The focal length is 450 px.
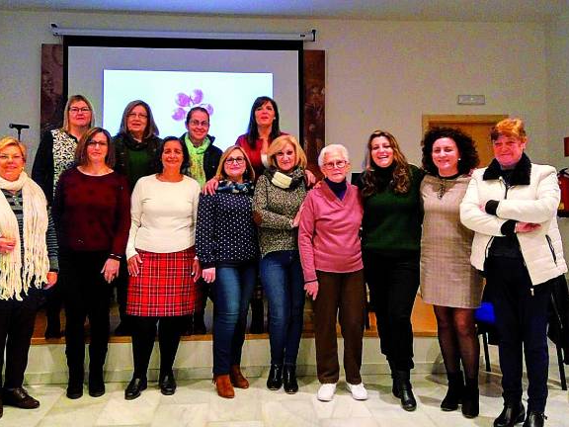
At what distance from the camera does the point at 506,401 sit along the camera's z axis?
224 cm

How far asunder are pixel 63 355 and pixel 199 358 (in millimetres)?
844

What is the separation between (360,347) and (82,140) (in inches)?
76.4

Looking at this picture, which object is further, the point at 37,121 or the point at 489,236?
the point at 37,121

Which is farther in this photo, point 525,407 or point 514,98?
point 514,98

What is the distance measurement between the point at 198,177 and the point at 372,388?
5.62 ft

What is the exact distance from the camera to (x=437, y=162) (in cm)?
235

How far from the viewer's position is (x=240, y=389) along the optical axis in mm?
2711

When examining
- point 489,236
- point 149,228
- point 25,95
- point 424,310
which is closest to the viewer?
point 489,236

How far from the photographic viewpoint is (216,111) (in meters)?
5.08

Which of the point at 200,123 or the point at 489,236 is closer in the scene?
the point at 489,236

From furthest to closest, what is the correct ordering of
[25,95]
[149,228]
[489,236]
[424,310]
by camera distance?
[25,95] → [424,310] → [149,228] → [489,236]

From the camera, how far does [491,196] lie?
215 cm

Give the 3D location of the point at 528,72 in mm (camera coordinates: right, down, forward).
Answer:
(2915, -1679, 5406)

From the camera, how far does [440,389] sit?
275cm

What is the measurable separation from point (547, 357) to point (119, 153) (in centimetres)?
256

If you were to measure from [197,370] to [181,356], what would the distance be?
0.14 meters

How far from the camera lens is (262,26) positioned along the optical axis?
5143mm

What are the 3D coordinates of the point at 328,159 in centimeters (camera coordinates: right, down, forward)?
(24, -30, 250)

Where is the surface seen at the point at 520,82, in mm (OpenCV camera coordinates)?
(2809, -1561, 5406)

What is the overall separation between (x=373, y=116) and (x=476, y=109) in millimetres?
1243

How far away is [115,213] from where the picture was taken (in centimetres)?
254

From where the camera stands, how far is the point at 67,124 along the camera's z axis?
2819 mm
